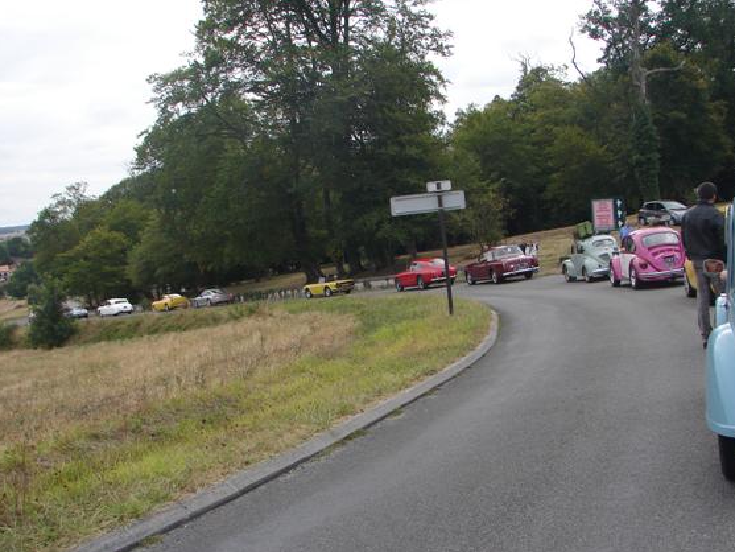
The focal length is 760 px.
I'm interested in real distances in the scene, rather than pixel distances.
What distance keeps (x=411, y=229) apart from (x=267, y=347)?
29532mm

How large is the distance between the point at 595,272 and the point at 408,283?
14137mm

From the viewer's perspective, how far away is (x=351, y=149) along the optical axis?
1896 inches

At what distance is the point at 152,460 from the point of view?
7.47 metres

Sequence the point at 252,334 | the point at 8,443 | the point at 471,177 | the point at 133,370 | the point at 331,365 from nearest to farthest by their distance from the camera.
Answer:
the point at 8,443
the point at 331,365
the point at 133,370
the point at 252,334
the point at 471,177

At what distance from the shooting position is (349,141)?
4828cm

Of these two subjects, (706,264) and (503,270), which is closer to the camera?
(706,264)

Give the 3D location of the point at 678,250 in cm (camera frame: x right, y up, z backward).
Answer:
(818, 68, -1986)

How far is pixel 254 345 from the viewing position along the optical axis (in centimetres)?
2251

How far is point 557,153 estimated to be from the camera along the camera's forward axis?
66.5m

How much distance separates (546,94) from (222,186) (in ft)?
142

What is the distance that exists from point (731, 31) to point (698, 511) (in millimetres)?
75168

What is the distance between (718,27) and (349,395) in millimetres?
71190

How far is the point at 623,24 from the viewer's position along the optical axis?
185 ft

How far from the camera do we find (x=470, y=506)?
519cm

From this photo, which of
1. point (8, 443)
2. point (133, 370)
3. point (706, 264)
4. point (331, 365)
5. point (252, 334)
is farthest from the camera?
point (252, 334)

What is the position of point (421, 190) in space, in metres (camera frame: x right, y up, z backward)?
(3.42, 5.38, -47.91)

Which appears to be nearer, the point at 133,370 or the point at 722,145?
the point at 133,370

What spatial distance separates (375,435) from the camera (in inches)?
311

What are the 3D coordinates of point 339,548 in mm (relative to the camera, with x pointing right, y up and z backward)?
(-171, -1677, -4679)

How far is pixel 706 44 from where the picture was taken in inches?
2674

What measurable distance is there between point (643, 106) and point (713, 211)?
50.5 meters

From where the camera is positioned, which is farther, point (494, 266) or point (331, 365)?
point (494, 266)
